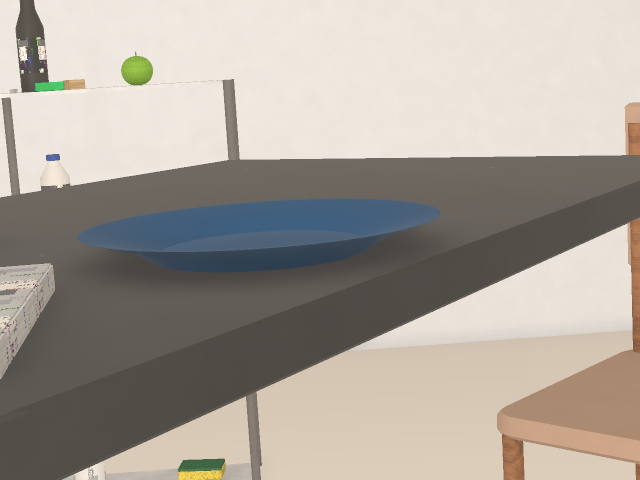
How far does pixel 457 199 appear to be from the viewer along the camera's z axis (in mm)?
870

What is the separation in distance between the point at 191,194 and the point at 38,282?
0.49 m

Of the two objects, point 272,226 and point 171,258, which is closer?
point 171,258

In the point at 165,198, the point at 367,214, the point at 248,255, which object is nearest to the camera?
the point at 248,255

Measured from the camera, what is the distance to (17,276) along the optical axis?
556 millimetres

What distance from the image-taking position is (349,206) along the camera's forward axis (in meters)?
0.74

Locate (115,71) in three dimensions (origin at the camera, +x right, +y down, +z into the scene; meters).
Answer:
(-0.649, -0.535, 3.630)

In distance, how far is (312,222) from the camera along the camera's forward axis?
28.88 inches

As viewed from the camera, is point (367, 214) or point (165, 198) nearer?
point (367, 214)

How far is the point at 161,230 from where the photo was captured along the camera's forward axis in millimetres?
716

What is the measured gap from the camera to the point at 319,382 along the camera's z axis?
344.4 centimetres

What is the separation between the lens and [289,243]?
0.67m

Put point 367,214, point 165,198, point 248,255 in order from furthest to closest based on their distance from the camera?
point 165,198 > point 367,214 > point 248,255

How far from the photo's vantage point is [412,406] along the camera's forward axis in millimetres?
3145

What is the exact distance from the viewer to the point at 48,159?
2530 millimetres

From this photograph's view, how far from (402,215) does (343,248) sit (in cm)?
9.3

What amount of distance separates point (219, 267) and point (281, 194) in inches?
15.01

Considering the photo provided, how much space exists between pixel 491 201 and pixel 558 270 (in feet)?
9.95

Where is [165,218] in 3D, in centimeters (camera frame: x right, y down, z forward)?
(-10.0, -1.4, 73.7)

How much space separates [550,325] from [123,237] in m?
3.28

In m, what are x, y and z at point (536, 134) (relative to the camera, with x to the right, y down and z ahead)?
(0.707, -0.344, 3.732)

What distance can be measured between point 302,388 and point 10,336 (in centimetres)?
297.4

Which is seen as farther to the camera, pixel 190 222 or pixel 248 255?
pixel 190 222
